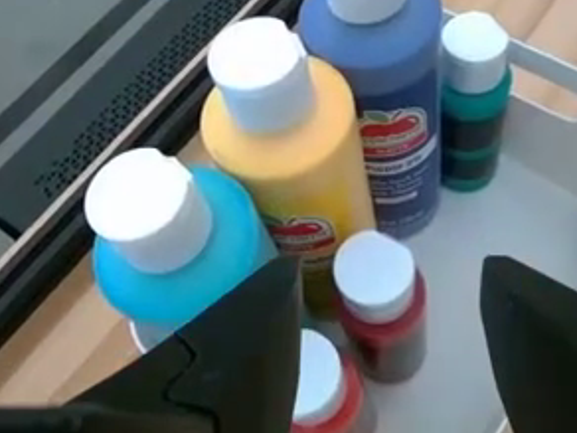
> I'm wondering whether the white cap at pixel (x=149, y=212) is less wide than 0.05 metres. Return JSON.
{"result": true}
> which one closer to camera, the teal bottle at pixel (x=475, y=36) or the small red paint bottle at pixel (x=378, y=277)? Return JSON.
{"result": "small red paint bottle"}
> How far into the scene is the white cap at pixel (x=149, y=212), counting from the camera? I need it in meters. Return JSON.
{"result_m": 0.156}
